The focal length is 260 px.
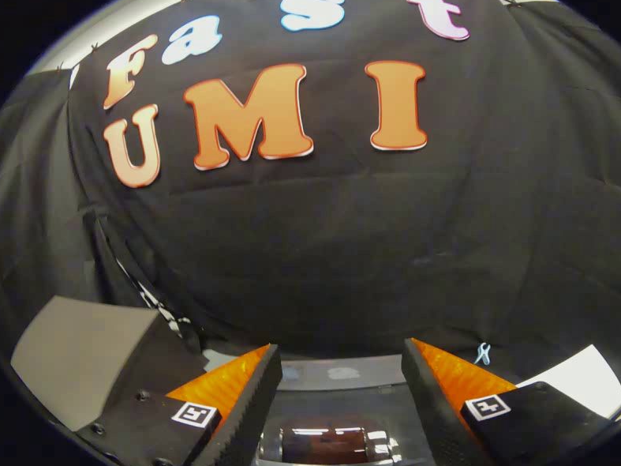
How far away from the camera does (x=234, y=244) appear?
86.8 cm

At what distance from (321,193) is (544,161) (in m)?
0.75

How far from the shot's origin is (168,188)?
2.618ft

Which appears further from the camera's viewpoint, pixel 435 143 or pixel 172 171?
pixel 172 171

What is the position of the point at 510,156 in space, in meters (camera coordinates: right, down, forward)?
(0.586, -0.278, 0.573)

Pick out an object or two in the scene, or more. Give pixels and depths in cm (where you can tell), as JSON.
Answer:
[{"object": "white sheet", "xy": [581, 382]}, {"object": "grey slanted panel", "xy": [80, 355]}, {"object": "small pale clip", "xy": [483, 354], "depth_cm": 90.2}]

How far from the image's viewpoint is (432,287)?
829 millimetres

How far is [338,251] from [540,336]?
964 mm

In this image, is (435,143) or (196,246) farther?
(196,246)

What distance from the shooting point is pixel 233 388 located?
93mm

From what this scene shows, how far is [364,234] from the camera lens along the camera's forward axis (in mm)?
771

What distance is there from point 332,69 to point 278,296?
89.3 centimetres

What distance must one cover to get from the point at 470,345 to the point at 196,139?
146.7 centimetres

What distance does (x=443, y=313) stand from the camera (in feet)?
2.87

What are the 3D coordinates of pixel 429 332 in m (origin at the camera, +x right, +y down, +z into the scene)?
(0.498, 0.485, 0.936)

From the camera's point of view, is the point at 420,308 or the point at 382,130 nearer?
the point at 382,130

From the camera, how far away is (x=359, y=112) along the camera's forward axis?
60.7 cm

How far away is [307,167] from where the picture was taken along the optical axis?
2.294 feet
